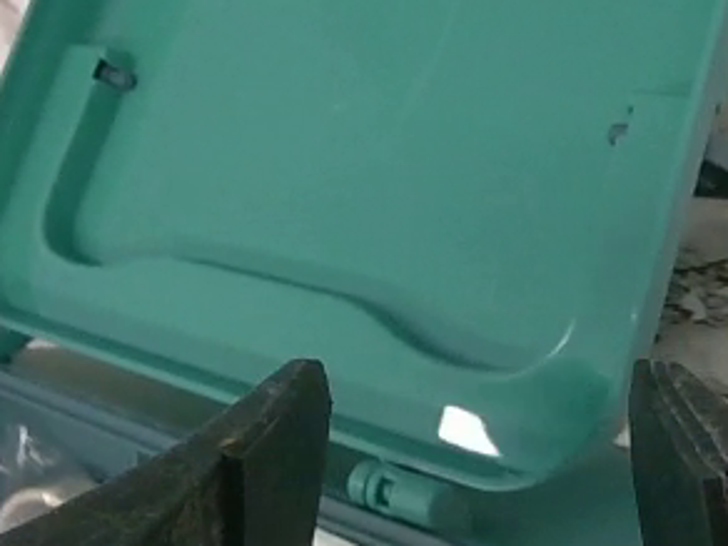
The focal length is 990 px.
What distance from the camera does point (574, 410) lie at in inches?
7.14

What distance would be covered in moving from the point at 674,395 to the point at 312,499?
0.05 metres

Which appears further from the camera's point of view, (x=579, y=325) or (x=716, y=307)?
(x=716, y=307)

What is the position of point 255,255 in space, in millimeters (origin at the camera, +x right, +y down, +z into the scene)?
(-27, -5, 259)

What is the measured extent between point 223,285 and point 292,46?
0.07 meters

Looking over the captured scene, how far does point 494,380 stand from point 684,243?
0.11 m

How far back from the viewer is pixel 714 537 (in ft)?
0.29

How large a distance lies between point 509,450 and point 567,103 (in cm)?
8.0

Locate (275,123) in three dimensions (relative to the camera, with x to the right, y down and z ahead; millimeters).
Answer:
(-23, -40, 269)

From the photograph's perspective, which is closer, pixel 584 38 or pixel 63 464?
pixel 584 38

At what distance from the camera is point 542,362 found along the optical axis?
7.60 inches

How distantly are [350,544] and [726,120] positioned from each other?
0.16 meters

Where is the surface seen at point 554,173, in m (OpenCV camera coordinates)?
(0.042, -0.022, 0.214)

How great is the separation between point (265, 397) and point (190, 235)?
152 mm

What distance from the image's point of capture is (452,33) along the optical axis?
0.24 m

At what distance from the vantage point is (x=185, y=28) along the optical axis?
0.984ft

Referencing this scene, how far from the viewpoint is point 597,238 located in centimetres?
19.2

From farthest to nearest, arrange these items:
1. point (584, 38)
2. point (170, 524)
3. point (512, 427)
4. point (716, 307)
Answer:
point (716, 307) > point (584, 38) > point (512, 427) > point (170, 524)

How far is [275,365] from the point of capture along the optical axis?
8.95 inches

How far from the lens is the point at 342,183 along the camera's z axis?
25.0cm

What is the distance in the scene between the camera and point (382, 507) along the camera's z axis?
182 millimetres

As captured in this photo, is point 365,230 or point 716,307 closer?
point 365,230

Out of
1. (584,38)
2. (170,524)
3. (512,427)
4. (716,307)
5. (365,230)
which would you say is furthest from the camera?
(716,307)
